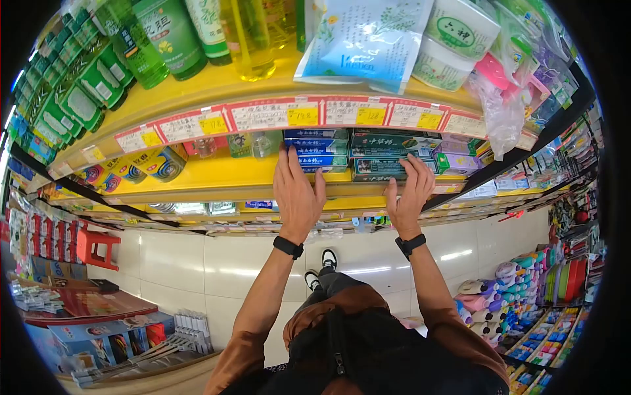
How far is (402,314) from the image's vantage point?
3.615 ft

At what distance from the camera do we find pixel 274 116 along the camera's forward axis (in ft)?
0.62

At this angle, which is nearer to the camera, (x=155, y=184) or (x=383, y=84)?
(x=383, y=84)

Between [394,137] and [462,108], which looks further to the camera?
[394,137]

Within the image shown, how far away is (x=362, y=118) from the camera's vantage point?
190 mm

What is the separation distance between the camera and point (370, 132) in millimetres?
350

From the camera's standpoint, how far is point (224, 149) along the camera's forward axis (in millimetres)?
434

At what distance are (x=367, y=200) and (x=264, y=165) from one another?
441mm

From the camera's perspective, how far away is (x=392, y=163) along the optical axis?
1.256ft

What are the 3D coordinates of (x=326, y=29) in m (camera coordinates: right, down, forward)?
(0.017, -0.124, 0.115)

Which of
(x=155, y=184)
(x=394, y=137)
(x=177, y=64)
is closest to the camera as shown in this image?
(x=177, y=64)

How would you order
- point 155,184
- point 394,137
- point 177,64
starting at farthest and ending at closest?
point 155,184
point 394,137
point 177,64

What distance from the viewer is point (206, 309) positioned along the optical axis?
1203 millimetres

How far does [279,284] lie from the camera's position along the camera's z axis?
0.35 metres

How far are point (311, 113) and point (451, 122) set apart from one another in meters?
0.17

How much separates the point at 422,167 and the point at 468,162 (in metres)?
0.17

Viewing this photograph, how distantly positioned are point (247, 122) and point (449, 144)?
0.46 meters

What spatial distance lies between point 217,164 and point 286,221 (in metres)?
0.21

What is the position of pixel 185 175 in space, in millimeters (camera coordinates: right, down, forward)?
(-298, -46, 446)

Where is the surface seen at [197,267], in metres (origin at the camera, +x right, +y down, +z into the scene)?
(-0.808, 0.561, 1.314)

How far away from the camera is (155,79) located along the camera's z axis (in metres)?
0.19

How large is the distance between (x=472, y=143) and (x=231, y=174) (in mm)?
618
